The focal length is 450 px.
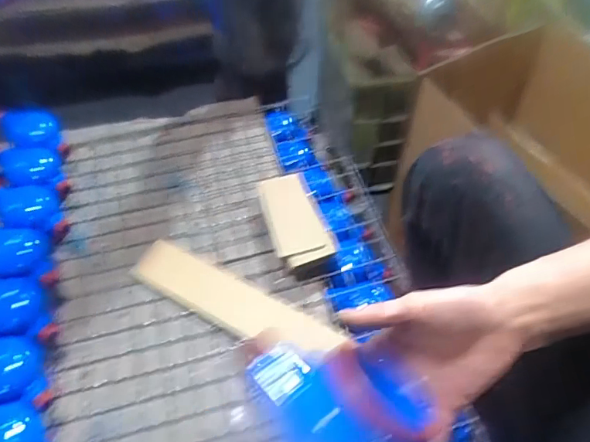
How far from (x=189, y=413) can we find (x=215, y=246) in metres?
0.252

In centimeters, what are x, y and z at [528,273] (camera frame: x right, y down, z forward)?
(18.4, 4.2, 35.7)

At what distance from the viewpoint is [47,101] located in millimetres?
1196

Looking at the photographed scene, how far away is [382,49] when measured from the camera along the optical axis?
0.816 meters

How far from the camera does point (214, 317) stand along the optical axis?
658 millimetres

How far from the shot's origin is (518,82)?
2.391 ft

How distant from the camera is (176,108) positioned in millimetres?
1313

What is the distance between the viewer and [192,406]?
1.938 ft

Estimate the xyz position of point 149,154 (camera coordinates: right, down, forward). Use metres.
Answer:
(-0.265, -0.120, 0.825)

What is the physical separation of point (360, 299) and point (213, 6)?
0.744 metres

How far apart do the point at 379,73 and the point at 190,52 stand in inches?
18.87

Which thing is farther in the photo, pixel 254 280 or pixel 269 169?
pixel 269 169

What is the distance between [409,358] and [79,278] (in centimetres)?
52.9

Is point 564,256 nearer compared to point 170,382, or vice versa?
point 564,256

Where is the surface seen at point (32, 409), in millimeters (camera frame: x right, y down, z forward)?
(-306, 219, 528)

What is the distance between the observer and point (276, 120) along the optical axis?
0.862m

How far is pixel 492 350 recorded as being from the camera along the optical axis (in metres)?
0.344

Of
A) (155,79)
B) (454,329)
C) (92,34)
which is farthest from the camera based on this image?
(155,79)

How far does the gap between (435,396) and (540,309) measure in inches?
4.18

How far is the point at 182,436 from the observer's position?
57.0cm

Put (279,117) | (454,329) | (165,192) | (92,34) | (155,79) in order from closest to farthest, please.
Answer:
(454,329) < (165,192) < (279,117) < (92,34) < (155,79)

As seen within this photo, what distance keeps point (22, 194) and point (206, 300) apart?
34.1cm

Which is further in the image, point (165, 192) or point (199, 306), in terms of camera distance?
point (165, 192)
